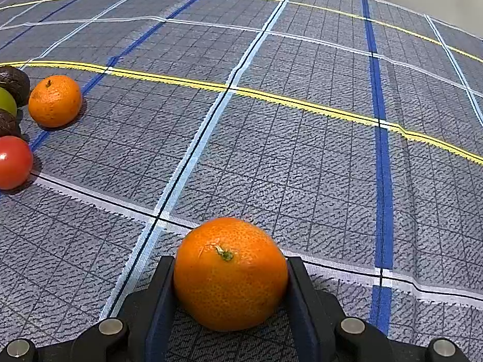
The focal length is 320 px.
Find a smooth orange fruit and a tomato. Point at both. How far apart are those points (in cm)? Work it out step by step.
Smooth orange fruit: at (230, 268), depth ≈ 9.8 cm
Tomato: at (9, 159), depth ≈ 14.0 cm
Offset across the image ≈ 12.5 cm
Depth offset = 14.0 - 9.8 = 4.2 cm
Total distance = √(offset across the image² + depth offset²) = √(12.5² + 4.2²) = 13.2 cm
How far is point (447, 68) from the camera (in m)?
0.255
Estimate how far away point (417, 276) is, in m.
0.122
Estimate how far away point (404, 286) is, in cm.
11.9
